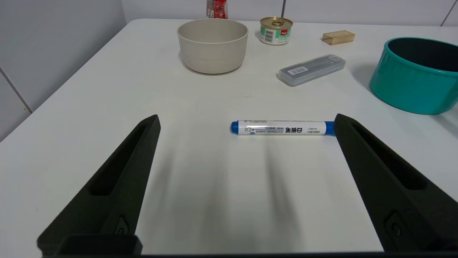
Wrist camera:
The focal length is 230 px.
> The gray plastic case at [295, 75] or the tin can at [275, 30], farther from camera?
the tin can
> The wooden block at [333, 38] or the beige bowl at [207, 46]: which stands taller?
the beige bowl
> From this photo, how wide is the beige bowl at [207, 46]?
4.0 inches
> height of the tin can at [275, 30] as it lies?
1.4 inches
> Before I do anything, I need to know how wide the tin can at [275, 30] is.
2.3 inches
